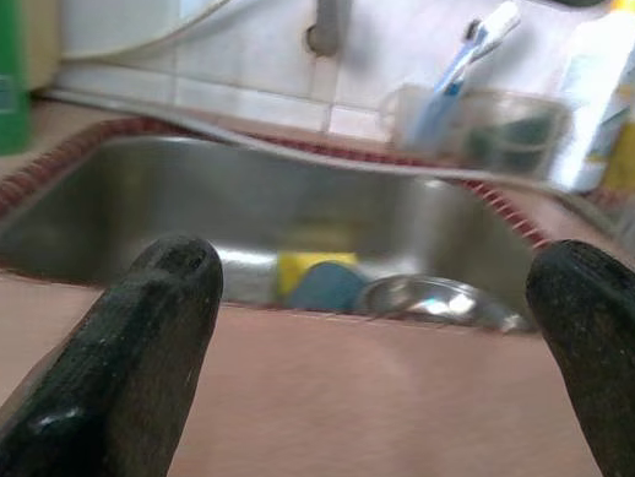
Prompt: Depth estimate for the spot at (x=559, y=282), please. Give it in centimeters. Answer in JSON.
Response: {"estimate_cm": 8.9}

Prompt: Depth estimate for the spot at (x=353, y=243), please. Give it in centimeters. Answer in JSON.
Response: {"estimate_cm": 56.8}

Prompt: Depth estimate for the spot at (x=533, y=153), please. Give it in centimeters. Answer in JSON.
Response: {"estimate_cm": 51.8}

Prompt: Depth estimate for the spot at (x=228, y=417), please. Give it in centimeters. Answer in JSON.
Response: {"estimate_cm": 17.1}

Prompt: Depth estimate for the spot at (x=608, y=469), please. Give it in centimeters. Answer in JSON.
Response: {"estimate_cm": 7.6}

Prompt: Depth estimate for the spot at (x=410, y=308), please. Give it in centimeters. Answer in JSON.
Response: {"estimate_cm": 42.0}

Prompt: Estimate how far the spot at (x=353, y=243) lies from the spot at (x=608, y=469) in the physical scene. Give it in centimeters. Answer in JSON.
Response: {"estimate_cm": 49.3}

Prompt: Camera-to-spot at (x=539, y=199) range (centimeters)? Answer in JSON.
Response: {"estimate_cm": 50.9}

